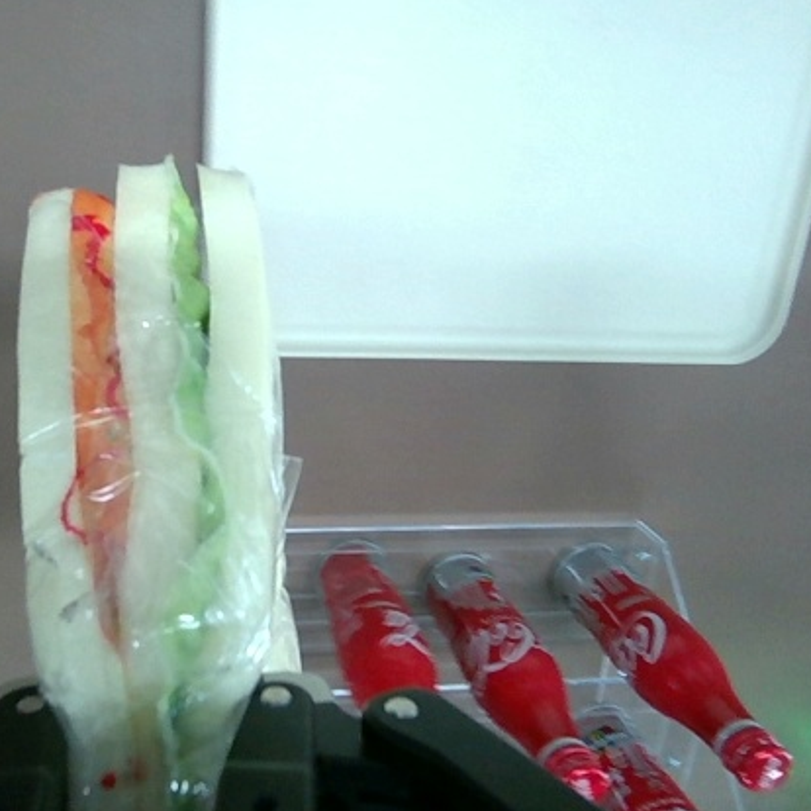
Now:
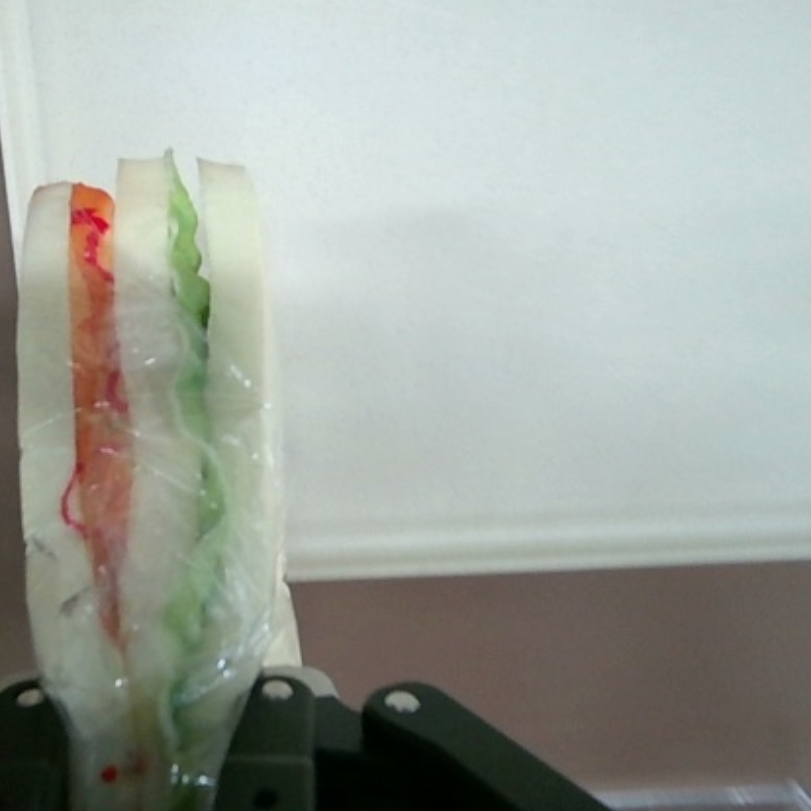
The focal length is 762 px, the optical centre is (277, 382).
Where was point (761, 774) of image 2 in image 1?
[622, 512]
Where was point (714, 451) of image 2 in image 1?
[612, 300]
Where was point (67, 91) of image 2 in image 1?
[251, 37]
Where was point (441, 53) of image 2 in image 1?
[477, 38]
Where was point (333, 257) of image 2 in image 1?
[401, 159]
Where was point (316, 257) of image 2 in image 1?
[390, 158]
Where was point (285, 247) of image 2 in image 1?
[372, 150]
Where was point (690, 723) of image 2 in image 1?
[584, 477]
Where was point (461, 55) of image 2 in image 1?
[488, 41]
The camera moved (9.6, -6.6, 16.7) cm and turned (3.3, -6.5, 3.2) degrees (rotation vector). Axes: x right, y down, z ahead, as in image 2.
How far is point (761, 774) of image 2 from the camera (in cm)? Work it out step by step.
Match in image 1: (622, 512)
Lens distortion: small
With the camera's turn undone = (622, 512) rotated by (-3.3, 6.5, -3.2) degrees = (746, 544)
Shift in y = 544 - 774 = -230 px
Pixels from centre = 544 - 382 = 162 px
Depth = (focal length × move down - pixels from centre × move ahead) / shift = (762 × (-6.6) - 162 × 16.7) / (-230) = (-5029.2 - 2705.4) / (-230) = -7734.6 / (-230) = 33.6 cm
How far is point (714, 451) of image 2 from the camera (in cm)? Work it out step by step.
Match in image 1: (612, 300)
Lens distortion: small
With the camera's turn undone = (612, 300) rotated by (-3.3, 6.5, -3.2) degrees = (715, 319)
Shift in y = 319 - 451 = -132 px
Pixels from centre = 319 - 382 = -63 px
Depth = (focal length × move down - pixels from centre × move ahead) / shift = (762 × (-6.6) - (-63) × 16.7) / (-132) = (-5029.2 - (-1052.1)) / (-132) = -3977.1 / (-132) = 30.1 cm
